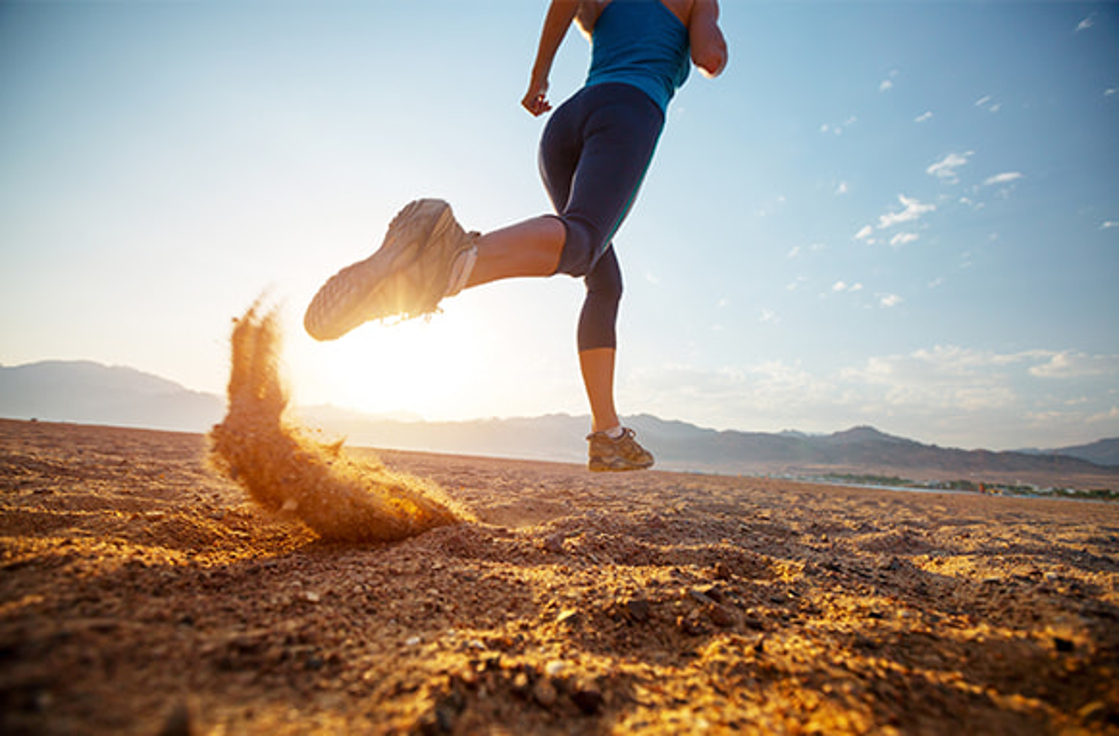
The estimated depth of the black capri leggings located at (598,189) from the camera is 131 centimetres.
